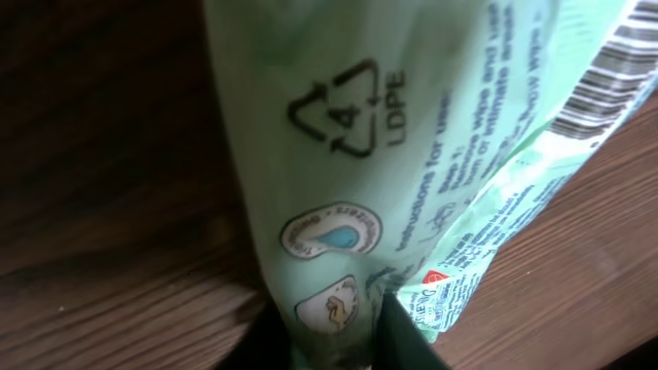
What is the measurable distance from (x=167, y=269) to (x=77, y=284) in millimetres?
18

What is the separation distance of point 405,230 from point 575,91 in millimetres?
58

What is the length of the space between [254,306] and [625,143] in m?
0.141

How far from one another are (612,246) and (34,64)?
0.226 meters

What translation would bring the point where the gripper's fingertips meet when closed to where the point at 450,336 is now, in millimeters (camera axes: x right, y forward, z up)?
(59, 63, -38)

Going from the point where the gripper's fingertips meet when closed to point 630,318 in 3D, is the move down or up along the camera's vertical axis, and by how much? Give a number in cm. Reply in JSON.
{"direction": "down", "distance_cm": 6.7}

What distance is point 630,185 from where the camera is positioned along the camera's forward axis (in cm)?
13.8

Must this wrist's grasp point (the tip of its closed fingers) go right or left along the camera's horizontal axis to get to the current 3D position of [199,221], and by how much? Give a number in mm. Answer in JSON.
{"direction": "left", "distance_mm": 29}

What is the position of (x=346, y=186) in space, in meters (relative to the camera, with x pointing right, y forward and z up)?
(0.003, 0.063, 0.000)

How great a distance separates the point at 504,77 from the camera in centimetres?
6.5

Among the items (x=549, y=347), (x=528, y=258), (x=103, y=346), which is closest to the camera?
(x=103, y=346)

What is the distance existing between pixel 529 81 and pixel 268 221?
2.39 inches

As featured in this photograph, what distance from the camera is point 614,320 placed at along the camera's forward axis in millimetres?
240

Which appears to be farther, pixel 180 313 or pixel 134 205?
pixel 180 313

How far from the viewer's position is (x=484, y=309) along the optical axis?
0.509 ft

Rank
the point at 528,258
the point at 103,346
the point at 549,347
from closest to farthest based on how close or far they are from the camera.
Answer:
1. the point at 103,346
2. the point at 528,258
3. the point at 549,347

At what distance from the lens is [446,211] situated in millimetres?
78

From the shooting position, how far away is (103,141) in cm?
6.0

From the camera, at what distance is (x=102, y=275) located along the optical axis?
2.97 inches

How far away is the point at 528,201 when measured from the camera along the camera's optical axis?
0.100 metres

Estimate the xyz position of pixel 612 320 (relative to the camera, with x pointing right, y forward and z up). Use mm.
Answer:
(204, 239, -97)

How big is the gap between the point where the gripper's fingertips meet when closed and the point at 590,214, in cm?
12.2

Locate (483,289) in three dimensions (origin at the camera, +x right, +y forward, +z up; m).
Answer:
(0.066, 0.143, -0.045)

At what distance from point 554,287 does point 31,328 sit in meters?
0.208

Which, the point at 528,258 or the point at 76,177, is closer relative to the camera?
the point at 76,177

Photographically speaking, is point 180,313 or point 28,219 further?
point 180,313

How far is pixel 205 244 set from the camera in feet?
0.264
